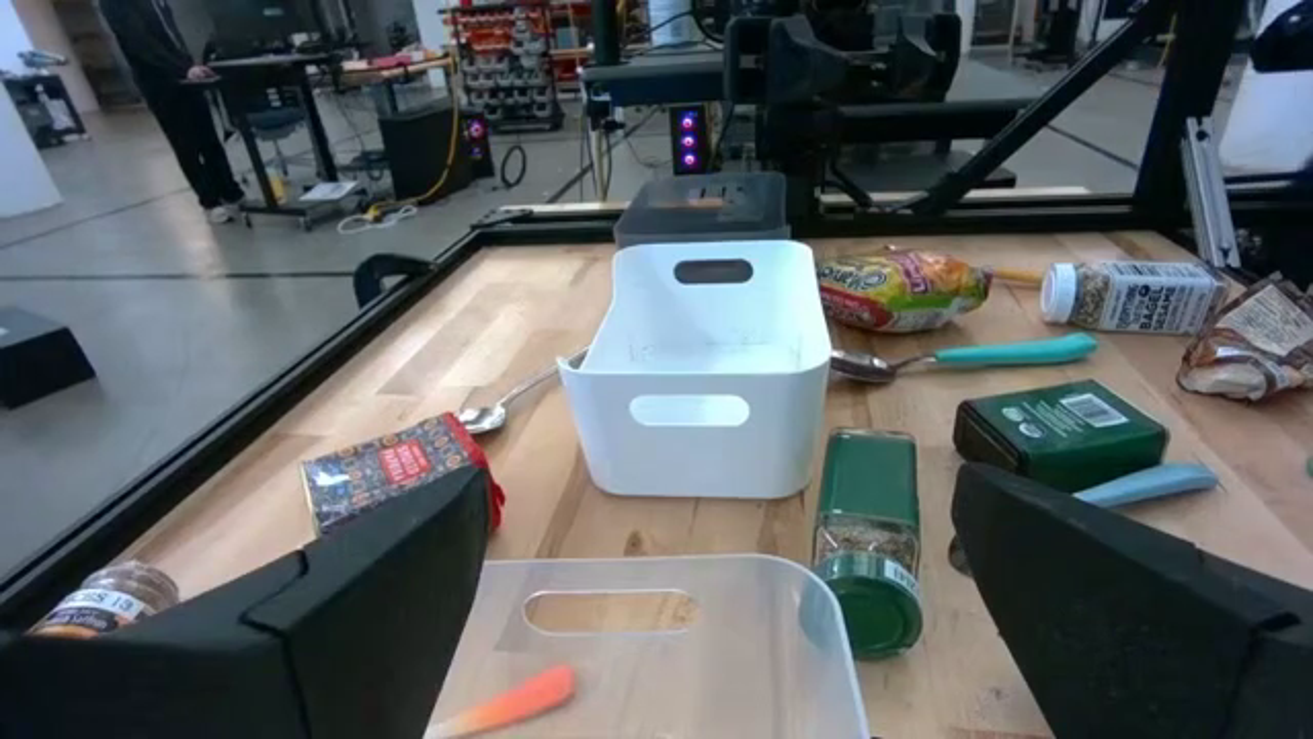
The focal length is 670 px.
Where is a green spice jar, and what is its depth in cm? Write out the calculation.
Location: (868, 512)
Edges: (814, 545), (919, 542)
Size in pixels = sqrt((919 - 814)^2 + (545 - 542)^2) = 105 px
Physical size ≈ 4.1 cm
Distance = focal length * physical size / size in pixels = 670 * 4.1 / 105 = 26.2 cm
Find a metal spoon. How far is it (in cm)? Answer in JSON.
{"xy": [485, 419], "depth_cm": 42.4}
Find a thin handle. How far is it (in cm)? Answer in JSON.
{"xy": [1059, 349], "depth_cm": 44.5}
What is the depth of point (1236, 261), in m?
0.580
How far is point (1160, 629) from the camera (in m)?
0.068
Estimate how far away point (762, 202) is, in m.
0.568
